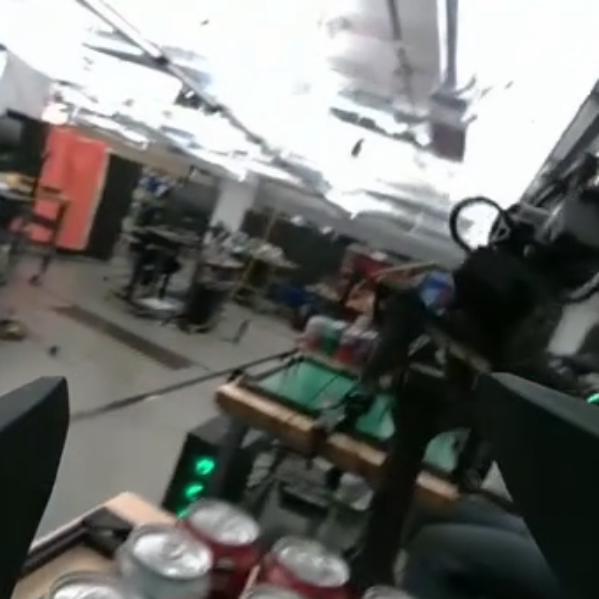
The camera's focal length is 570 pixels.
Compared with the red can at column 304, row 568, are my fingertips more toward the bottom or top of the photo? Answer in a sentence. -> The fingertips are closer to the top edge than the red can at column 304, row 568.
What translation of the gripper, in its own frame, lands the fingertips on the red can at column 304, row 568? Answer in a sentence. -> Go 4.3 cm to the right, 25.6 cm down and 21.5 cm forward.
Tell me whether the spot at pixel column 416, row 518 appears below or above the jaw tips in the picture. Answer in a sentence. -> In the picture, the spot at pixel column 416, row 518 is below the jaw tips.
